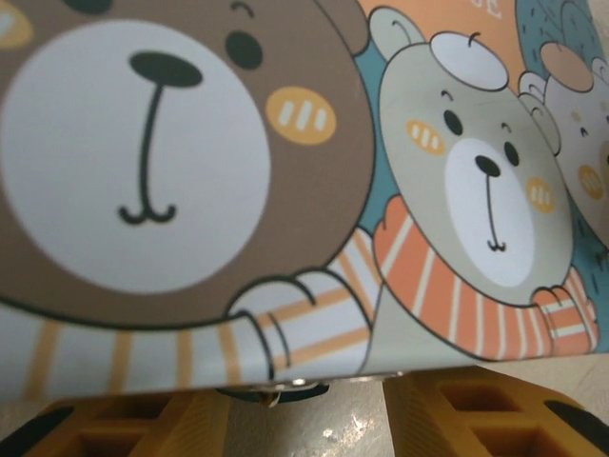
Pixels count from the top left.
The difference in camera distance, the point at column 534, row 67 minus the point at column 399, row 295, is 3.5 cm.
The distance between the camera and the point at column 583, row 133 comes out to 7.8 cm.
The estimated distance from the point at column 583, row 133 to the point at column 399, row 295 is 6.4 cm.
The camera is separated from the point at column 593, row 338 by 6.0 cm.
The Euclidean distance from the point at column 572, row 220 to the point at column 558, row 404 measures 3.2 cm.
The range from the camera to the point at column 558, row 404 is 6.4 cm.
